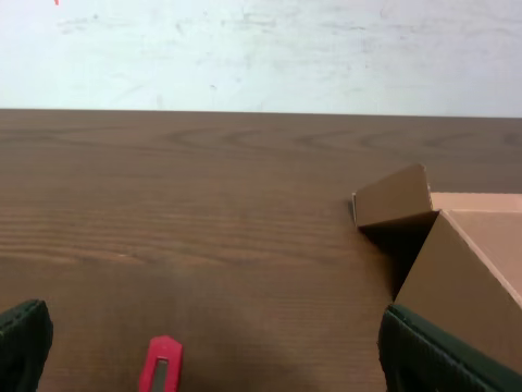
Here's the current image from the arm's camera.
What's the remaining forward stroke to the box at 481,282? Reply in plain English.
Along where the gripper points, the separation between its tips and the box at 481,282 is 4 inches.

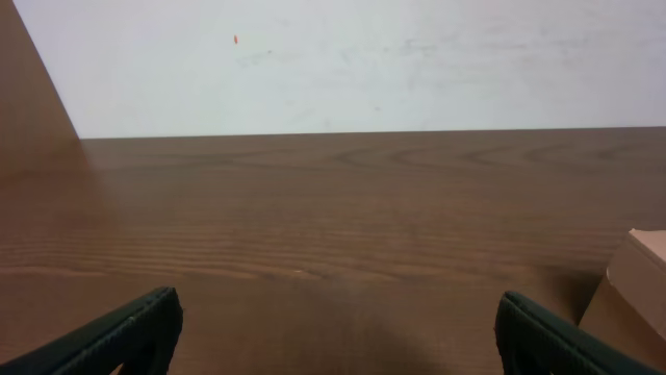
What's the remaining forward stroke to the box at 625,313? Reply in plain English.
Along where the gripper points, the separation between its tips and the box at 625,313 is 4 inches.

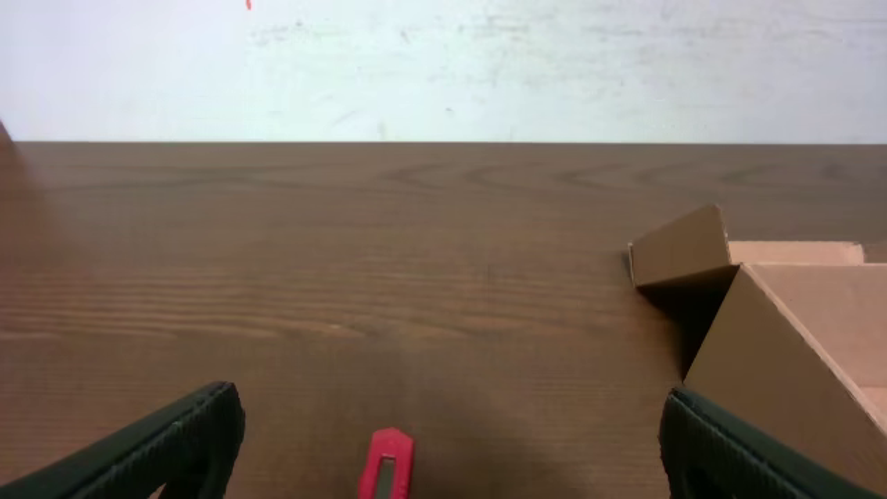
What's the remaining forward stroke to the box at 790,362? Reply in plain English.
Along where the gripper points, the separation between its tips and the box at 790,362 is 4 inches.

